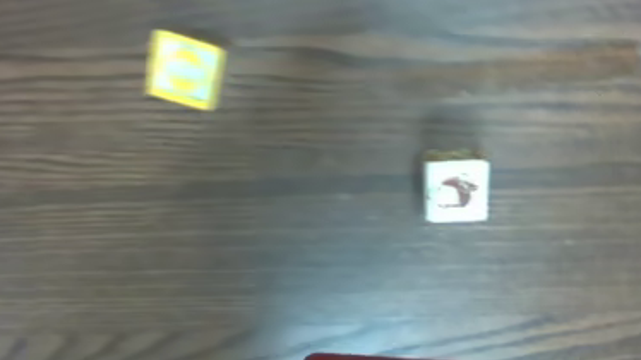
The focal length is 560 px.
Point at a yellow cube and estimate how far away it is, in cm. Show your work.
Position in the image: (184, 59)
Opposite edges: (149, 61), (220, 80)
Size in the image = √((220 - 149)² + (80 - 61)²) = 73 px
Real size ≈ 3.3 cm
Depth = focal length × real size / size in the image = 560 × 3.3 / 73 = 25.3 cm
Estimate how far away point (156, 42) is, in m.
0.249
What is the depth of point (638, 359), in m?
0.344
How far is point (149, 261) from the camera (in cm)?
32.0
